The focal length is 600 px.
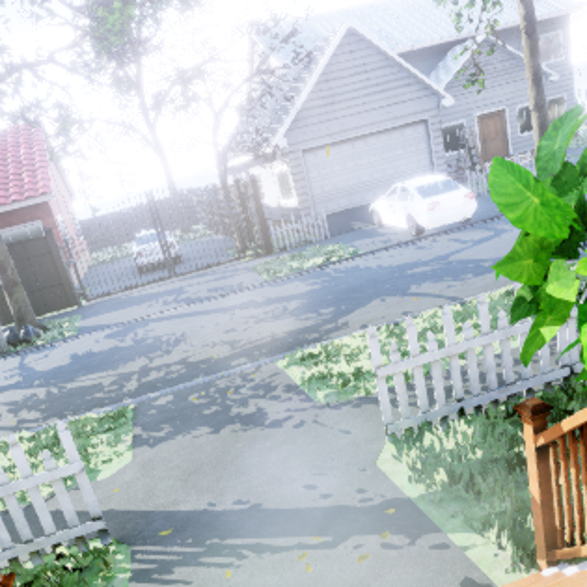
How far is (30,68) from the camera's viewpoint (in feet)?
60.8

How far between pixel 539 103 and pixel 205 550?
1882 centimetres

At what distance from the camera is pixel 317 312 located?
475 inches

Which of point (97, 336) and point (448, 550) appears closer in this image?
point (448, 550)

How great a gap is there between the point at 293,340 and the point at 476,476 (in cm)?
622

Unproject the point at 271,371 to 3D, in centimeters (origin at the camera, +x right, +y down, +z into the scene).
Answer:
(-35, 124, 900)

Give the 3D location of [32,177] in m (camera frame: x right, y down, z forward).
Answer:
(-10.43, -4.42, 24.35)

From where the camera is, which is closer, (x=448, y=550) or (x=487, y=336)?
(x=448, y=550)

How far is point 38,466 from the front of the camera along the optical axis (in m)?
7.24

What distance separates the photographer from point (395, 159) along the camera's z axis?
23.7 metres

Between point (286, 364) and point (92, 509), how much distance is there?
4.62 m

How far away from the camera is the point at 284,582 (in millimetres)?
3901

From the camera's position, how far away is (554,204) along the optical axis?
112 inches

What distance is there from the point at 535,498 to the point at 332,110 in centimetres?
2085

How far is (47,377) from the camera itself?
39.1 ft

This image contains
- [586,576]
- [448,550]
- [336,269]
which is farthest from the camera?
[336,269]

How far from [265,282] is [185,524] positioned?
12.0 m

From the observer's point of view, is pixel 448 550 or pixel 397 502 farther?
pixel 397 502

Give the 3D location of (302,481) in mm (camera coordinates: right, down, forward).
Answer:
(84, 1766, 5346)

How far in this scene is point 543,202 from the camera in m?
2.91

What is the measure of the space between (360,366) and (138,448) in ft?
10.4

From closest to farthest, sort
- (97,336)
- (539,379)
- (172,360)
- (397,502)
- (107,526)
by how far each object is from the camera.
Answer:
(397,502)
(107,526)
(539,379)
(172,360)
(97,336)

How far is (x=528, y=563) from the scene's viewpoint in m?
3.59
